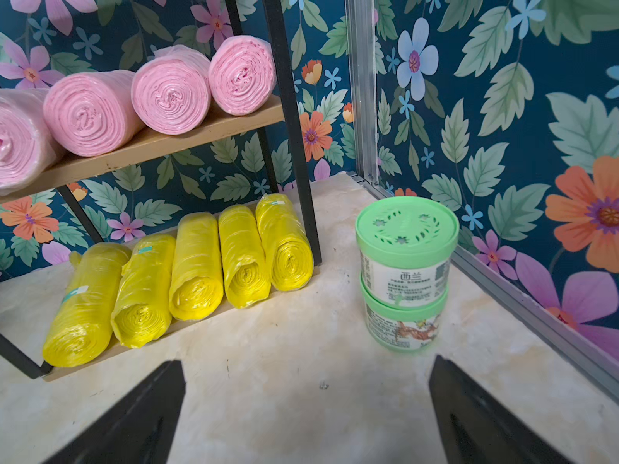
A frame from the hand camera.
> Judging by depth only, is the spot at <259, 154> nearer to the viewer than the pink rolls near <89, 112>?
A: No
B: Yes
A
> distance from camera to the shelf near <157, 144>?
A: 464 millimetres
B: 292 millimetres
C: 184 millimetres
D: 737 millimetres
C
> What depth does the camera see the spot at <70, 331> at?
A: 877 millimetres
B: 116 millimetres
C: 446 millimetres
D: 227 millimetres
D
> What's the 3D distance the pink rolls near <89, 112> to the spot at <79, 413>?
A: 233 millimetres
B: 2097 millimetres
C: 1007 millimetres
D: 484 millimetres
A
> Say the depth of the spot at <389, 205>.
A: 108 millimetres
B: 210 millimetres
C: 788 millimetres
D: 407 millimetres
B
> Which is closer to the camera if you compare the spot at <79, 413> and the spot at <334, 165>?
A: the spot at <79, 413>
B: the spot at <334, 165>
A
> how far away is the spot at <585, 42> from the shelf near <157, 144>
A: 168 millimetres
B: 327 millimetres
B
